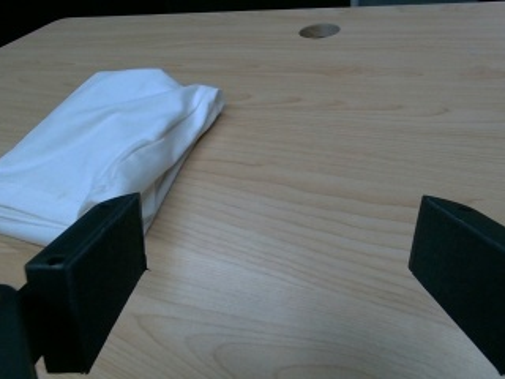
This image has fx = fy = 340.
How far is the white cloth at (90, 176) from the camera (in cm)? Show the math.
True size ≈ 17.9 cm
Edges: (19, 238), (198, 85)
Apparent size = √((198 - 19)² + (238 - 85)²) = 235 px
Distance = focal length × true size / apparent size = 340 × 17.9 / 235 = 25.9 cm
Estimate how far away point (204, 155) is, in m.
0.269
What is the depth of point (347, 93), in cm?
30.3
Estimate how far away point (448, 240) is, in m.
0.083
